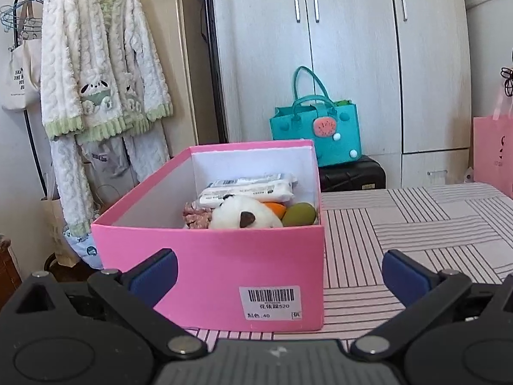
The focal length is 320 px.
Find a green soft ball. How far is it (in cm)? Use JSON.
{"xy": [302, 213], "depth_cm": 40.7}
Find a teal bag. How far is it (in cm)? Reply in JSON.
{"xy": [326, 123], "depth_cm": 98.9}
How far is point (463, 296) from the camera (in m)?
0.074
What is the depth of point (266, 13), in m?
1.053
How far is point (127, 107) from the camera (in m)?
1.008
